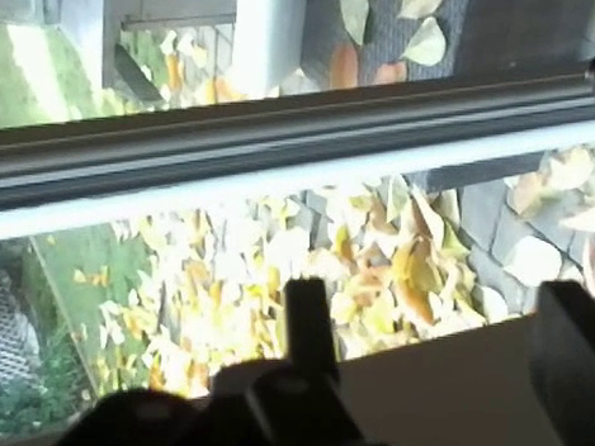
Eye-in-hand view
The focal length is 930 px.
Tell me the distance from the viewpoint to the spot at (x=330, y=444). Measure in cm.
Answer:
10.6 centimeters.
Give me the depth of the spot at (x=397, y=363). Measure in cm.
Answer:
26.3 centimeters.
The spot at (x=480, y=379) vs the spot at (x=116, y=412): is the first one nearer the camera?
Answer:
No.
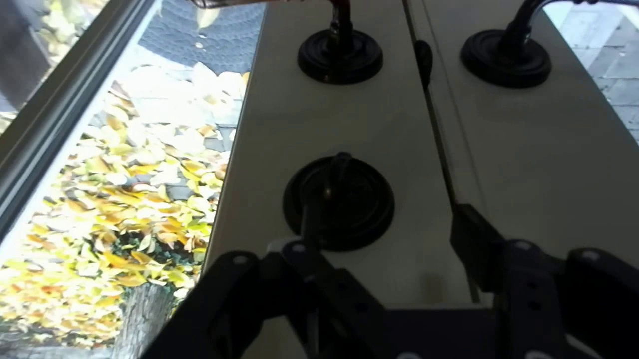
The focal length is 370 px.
Tell me the distance from the viewpoint to the dark lever handle at (x=340, y=57). Measure in cm.
Answer:
29.1 centimeters.
Give me the depth of the spot at (x=85, y=58). Measure in cm.
Answer:
33.6 centimeters.
The lock at (x=349, y=199) vs the spot at (x=517, y=124): is the first one nearer the camera?
Answer:
Yes.
